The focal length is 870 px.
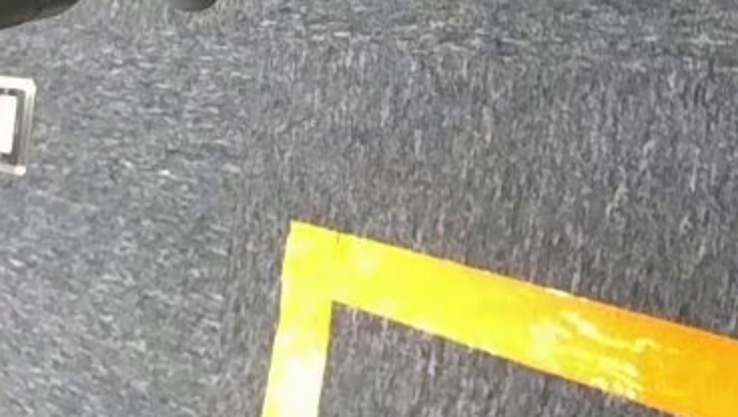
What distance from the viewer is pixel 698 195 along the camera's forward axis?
0.573 metres

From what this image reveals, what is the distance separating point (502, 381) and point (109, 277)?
443mm

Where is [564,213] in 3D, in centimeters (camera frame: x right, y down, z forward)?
(13.5, 0.2, 62.1)

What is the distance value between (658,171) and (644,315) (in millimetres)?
95

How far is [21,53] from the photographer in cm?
99.1

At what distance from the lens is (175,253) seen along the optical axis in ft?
2.740

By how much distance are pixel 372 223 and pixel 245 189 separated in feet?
0.462

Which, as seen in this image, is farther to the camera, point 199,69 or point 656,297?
point 199,69

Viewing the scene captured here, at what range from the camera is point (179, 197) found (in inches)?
32.83

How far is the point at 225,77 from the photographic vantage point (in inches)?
31.59

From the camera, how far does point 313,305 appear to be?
74.0cm

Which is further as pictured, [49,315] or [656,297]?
[49,315]

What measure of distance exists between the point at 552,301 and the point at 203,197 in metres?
0.350

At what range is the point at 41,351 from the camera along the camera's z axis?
3.139 feet

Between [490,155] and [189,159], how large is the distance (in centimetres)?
31.7

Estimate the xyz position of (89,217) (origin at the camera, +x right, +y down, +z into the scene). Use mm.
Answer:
(-300, 10, 910)

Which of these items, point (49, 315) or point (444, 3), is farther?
point (49, 315)

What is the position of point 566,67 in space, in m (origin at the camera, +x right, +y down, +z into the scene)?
(0.139, -0.101, 0.621)

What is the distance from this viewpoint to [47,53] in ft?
3.149

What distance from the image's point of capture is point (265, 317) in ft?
2.529

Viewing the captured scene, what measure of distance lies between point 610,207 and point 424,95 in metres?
0.169
